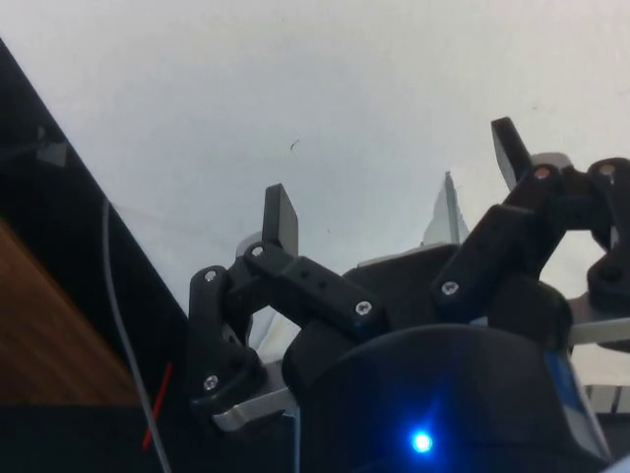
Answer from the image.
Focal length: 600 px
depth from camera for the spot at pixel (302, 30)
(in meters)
Depth: 0.505 meters.
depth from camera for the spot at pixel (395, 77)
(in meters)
Depth: 0.526 meters.
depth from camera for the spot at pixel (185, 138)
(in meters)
Depth: 0.609 meters.
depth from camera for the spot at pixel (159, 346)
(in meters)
Depth: 1.178 meters.
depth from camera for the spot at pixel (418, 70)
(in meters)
Depth: 0.519 meters.
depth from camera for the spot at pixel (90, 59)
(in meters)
Depth: 0.552 meters.
